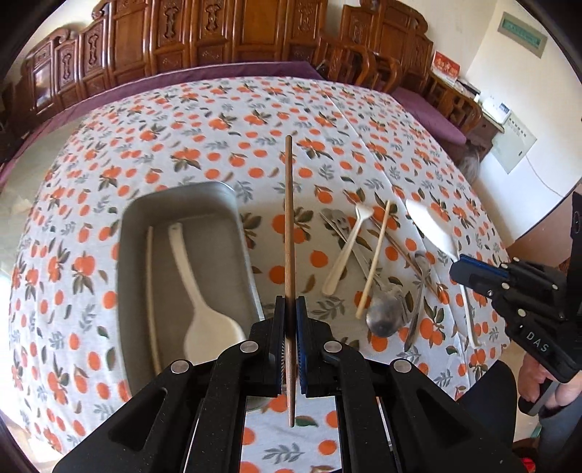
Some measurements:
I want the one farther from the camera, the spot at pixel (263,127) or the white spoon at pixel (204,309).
the spot at pixel (263,127)
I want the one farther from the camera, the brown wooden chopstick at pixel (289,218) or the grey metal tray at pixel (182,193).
the grey metal tray
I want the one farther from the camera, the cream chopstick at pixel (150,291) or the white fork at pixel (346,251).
the white fork
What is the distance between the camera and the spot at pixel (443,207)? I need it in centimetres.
roughly 34.0 cm
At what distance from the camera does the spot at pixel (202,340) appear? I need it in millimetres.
roughly 174 mm
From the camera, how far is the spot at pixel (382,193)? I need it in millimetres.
roughly 322 mm
